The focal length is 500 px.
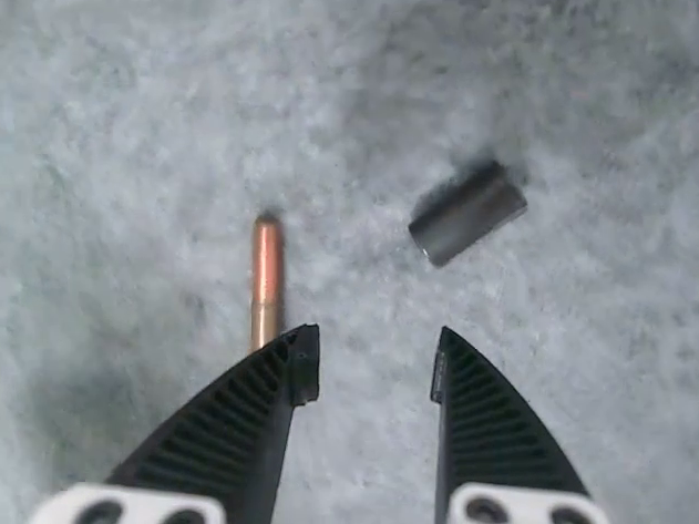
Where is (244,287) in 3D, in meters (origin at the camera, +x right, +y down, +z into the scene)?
(-0.038, 0.009, 0.182)

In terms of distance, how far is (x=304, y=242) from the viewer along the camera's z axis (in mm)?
174

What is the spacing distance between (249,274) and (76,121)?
74 mm

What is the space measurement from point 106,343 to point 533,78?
17.7 centimetres

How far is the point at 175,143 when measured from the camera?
0.540ft

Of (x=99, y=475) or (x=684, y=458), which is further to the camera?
(x=99, y=475)

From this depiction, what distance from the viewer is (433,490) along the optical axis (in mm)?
209

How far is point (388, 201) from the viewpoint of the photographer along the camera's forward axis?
166 mm

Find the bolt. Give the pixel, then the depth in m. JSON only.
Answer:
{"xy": [265, 283], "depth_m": 0.171}

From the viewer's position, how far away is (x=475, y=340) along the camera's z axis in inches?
7.22

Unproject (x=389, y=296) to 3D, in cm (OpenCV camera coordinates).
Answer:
(1.4, 1.2, 17.9)

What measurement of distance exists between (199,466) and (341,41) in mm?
122

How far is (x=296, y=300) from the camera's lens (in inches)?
7.17

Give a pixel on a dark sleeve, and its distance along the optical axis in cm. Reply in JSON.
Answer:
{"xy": [469, 213], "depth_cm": 15.0}

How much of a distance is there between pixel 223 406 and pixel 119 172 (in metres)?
0.106

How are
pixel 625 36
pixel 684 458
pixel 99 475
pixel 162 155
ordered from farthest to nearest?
pixel 99 475
pixel 684 458
pixel 162 155
pixel 625 36

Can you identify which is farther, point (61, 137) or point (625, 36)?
point (61, 137)

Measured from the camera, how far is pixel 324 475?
0.211 meters

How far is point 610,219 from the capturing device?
16.4 centimetres
